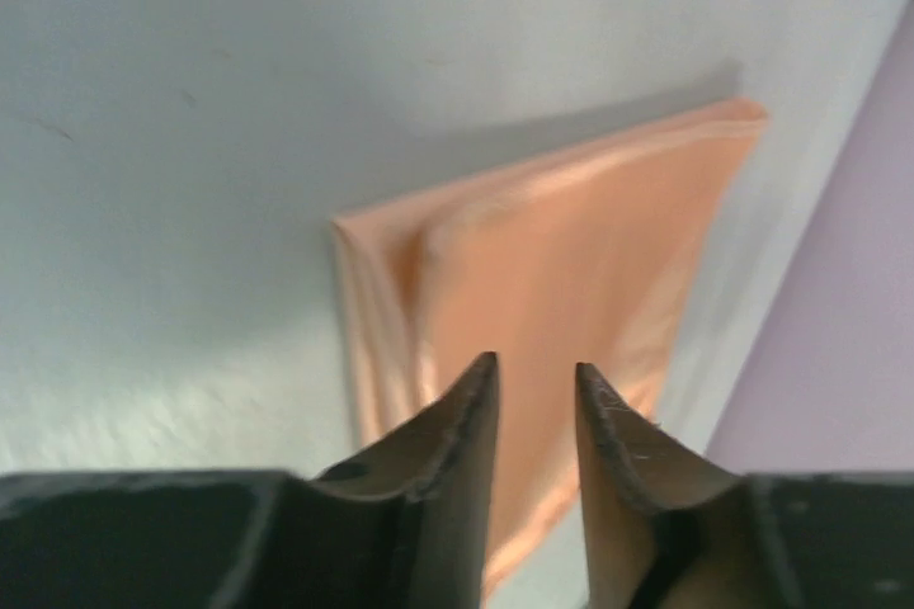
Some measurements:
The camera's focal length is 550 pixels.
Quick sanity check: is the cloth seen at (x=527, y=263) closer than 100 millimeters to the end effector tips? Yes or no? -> yes
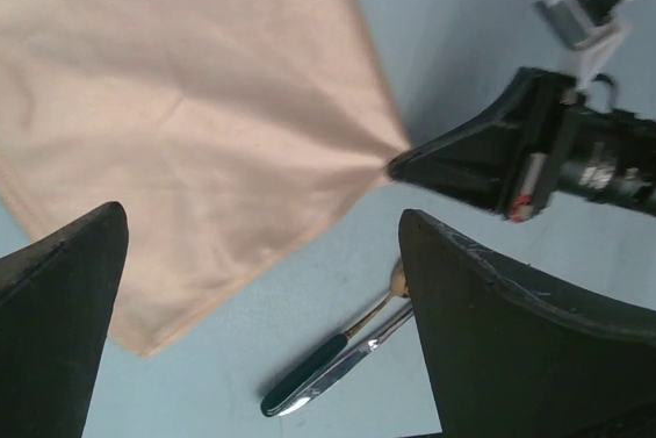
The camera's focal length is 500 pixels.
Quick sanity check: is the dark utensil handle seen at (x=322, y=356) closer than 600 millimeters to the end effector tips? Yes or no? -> yes
